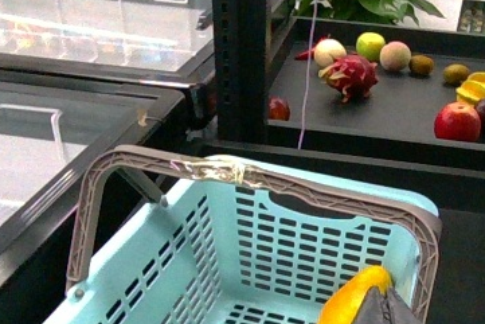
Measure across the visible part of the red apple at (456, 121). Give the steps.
Real size ≈ 9.0 cm
Opposite edges: (435, 121), (480, 121)
Size in pixels = 480 - 435 = 45 px
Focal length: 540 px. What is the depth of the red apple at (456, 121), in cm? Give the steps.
Distance = focal length · real size / size in pixels = 540 · 9.0 / 45 = 108.0 cm
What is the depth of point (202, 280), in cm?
64.6
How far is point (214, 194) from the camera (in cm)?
63.9
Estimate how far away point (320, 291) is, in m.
0.691
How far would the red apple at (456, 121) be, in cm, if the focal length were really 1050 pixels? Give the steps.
Distance = focal length · real size / size in pixels = 1050 · 9.0 / 45 = 210.0 cm
